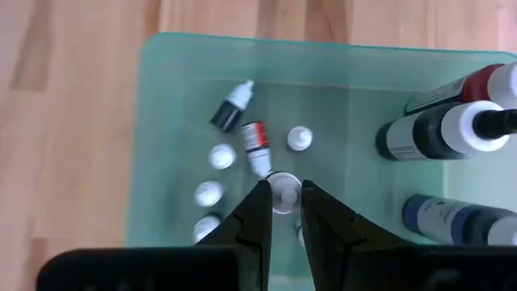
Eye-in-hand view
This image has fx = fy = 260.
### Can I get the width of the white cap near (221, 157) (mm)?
20 mm

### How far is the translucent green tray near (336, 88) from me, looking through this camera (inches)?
9.2 in

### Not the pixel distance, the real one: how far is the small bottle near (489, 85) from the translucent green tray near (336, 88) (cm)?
10.8 cm

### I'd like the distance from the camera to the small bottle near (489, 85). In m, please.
0.147 m

